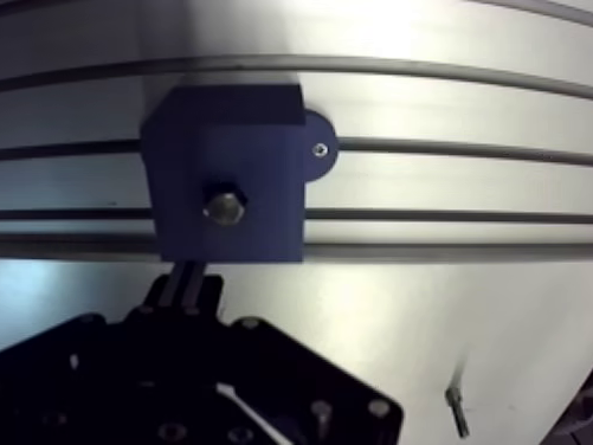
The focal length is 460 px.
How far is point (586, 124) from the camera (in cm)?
25.1
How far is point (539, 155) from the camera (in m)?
0.272
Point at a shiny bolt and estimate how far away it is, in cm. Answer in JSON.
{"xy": [224, 208], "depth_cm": 20.4}
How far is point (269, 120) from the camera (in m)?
0.196
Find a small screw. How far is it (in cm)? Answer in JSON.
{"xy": [321, 148], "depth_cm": 26.4}
